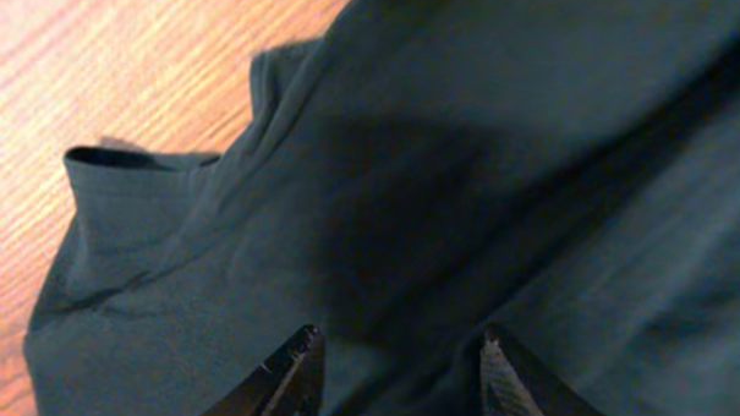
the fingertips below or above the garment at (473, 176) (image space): below
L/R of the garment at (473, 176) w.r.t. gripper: right
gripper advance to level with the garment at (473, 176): 5.3 centimeters
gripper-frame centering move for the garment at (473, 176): right by 2.7 centimeters, up by 2.2 centimeters
